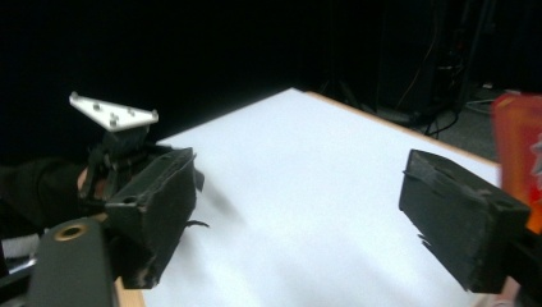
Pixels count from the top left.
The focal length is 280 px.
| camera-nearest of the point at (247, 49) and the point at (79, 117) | the point at (79, 117) |
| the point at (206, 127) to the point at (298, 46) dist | 43 in |
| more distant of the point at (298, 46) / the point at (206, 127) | the point at (298, 46) |
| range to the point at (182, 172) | 3 in |
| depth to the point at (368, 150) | 19 in |
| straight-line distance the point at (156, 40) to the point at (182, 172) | 46 in |
